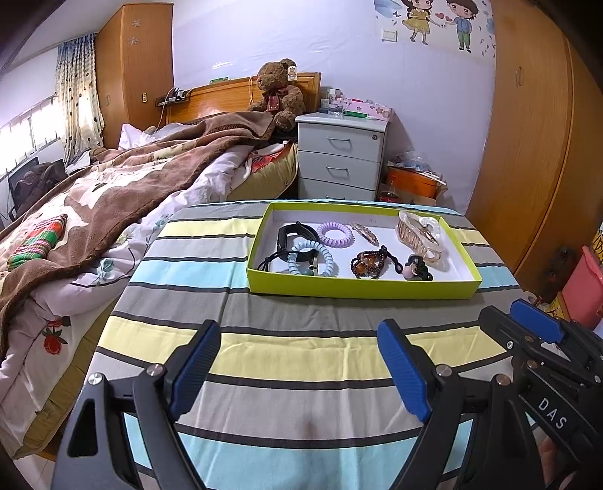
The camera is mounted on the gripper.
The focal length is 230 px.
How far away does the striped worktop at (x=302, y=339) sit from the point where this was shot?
The striped worktop at (x=302, y=339) sits about 20.6 cm away.
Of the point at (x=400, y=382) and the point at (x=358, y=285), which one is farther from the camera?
It's the point at (x=358, y=285).
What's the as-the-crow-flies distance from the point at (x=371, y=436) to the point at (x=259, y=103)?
Roughly 138.1 cm.
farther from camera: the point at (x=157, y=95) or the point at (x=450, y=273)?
That would be the point at (x=157, y=95).
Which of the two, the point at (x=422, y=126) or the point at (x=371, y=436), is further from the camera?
The point at (x=422, y=126) is deeper.
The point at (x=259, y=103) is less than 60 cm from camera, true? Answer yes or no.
No
